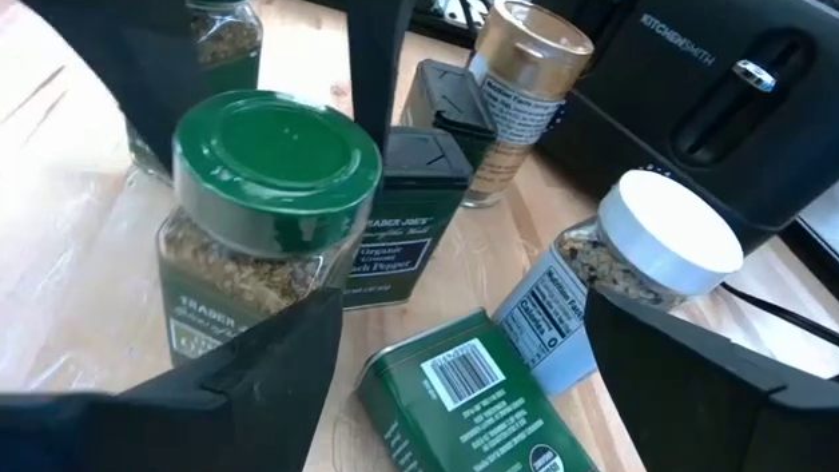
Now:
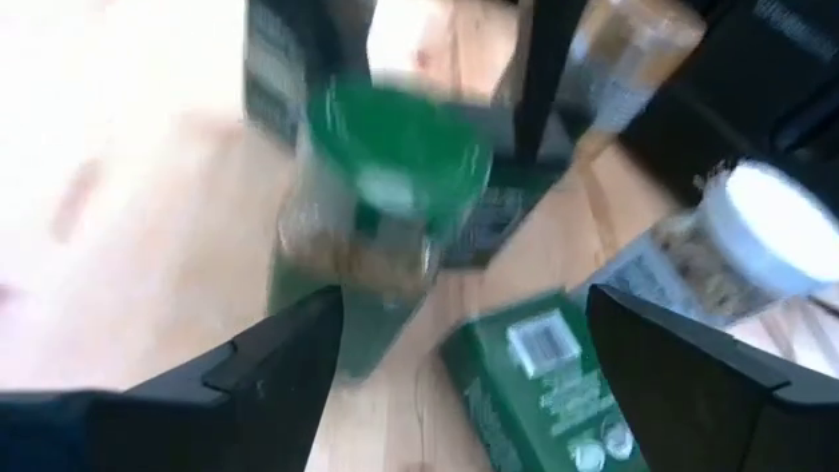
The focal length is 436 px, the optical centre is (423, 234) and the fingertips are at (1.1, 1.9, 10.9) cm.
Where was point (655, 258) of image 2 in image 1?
[563, 270]
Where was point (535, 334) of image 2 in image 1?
[452, 362]
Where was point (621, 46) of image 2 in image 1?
[518, 66]
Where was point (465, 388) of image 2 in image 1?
[385, 431]
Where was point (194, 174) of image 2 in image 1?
[71, 221]
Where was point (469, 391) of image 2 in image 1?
[389, 433]
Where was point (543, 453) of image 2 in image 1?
out of view
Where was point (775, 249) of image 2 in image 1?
[673, 248]
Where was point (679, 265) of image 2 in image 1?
[586, 275]
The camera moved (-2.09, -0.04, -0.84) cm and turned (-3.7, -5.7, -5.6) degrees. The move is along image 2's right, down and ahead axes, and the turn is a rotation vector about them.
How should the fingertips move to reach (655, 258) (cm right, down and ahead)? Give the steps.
Match in image 1: (563, 270)
Lens distortion: small
Without the rotation = (563, 270) rotated by (3.7, 5.7, 5.6) degrees = (609, 259)
Disparity in x = 609 − 655 = -46 px
Pixels from centre = 609 − 423 = 186 px
Depth = (focal length × move right − pixels from centre × move ahead) ÷ disparity = (436 × (-2.09) − 186 × (-0.84)) ÷ (-46) = (-911.24 − (-156.24)) ÷ (-46) = -755 ÷ (-46) = 16.4 cm
Right of the camera = (x − centre x) × depth ÷ focal length = (655 − 423) × 16.4 ÷ 436 = 8.7 cm
Down from the camera = (y − centre y) × depth ÷ focal length = (258 − 234) × 16.4 ÷ 436 = 0.9 cm
Offset = (right, down, depth) − fingertips = (8.7, 0.9, 16.4) − (1.1, 1.9, 10.9) = (7.6, -1.0, 5.5) cm
Between the fingers? no
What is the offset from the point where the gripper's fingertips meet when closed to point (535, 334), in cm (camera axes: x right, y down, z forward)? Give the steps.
Match in image 1: (452, 362)
Lens distortion: small
Without the rotation = (452, 362) rotated by (3.7, 5.7, 5.6) degrees = (484, 337)
Disparity in x = 484 − 535 = -51 px
Pixels from centre = 484 − 423 = 61 px
Depth = (focal length × move right − pixels from centre × move ahead) ÷ disparity = (436 × (-2.09) − 61 × (-0.84)) ÷ (-51) = (-911.24 − (-51.24)) ÷ (-51) = -860 ÷ (-51) = 16.9 cm
Right of the camera = (x − centre x) × depth ÷ focal length = (535 − 423) × 16.9 ÷ 436 = 4.3 cm
Down from the camera = (y − centre y) × depth ÷ focal length = (334 − 234) × 16.9 ÷ 436 = 3.9 cm
Offset = (right, down, depth) − fingertips = (4.3, 3.9, 16.9) − (1.1, 1.9, 10.9) = (3.2, 2.0, 6.0) cm
Between the fingers? no
